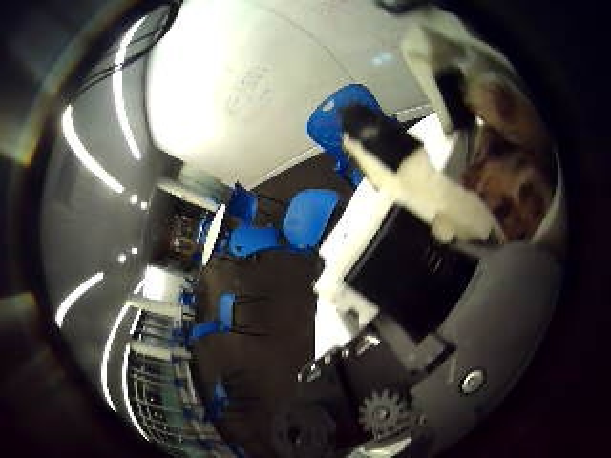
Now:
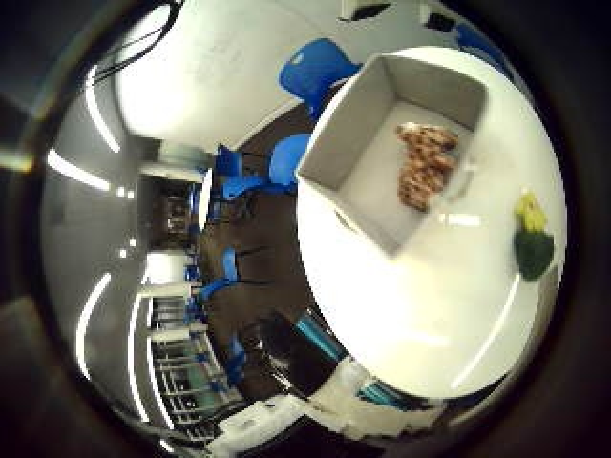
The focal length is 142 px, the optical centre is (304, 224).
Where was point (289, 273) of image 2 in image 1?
[289, 332]
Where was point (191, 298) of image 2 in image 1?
[180, 323]
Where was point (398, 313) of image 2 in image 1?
out of view
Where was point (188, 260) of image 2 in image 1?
[185, 284]
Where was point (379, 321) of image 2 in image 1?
out of view
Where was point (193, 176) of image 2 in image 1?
[208, 204]
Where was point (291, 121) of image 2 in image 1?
[310, 169]
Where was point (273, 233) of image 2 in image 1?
[278, 284]
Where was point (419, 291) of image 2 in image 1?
out of view
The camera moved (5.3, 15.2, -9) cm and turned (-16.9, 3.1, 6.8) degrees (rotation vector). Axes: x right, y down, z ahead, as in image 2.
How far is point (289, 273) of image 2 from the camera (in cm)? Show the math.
Same point in image 1: (289, 332)
Lens distortion: too large to triangulate
Estimated depth ~ 167.5 cm
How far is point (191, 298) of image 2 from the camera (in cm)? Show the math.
Same point in image 1: (180, 323)
Lens distortion: too large to triangulate
Estimated depth ~ 408.8 cm
